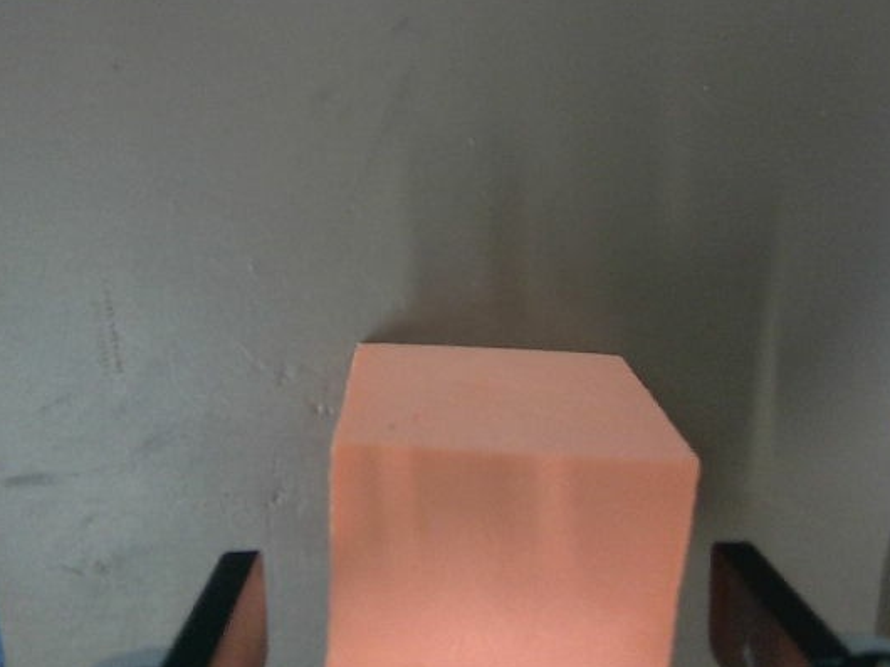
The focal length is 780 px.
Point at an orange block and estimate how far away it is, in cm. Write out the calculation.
Position in the image: (513, 486)
Edge pixels: (332, 515), (689, 525)
Apparent size = sqrt((689 - 332)^2 + (525 - 515)^2) = 357 px
True size: about 5.8 cm
Distance = focal length * true size / apparent size = 780 * 5.8 / 357 = 12.7 cm
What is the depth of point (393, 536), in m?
0.13
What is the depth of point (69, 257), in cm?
18.1
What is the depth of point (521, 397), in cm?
15.1
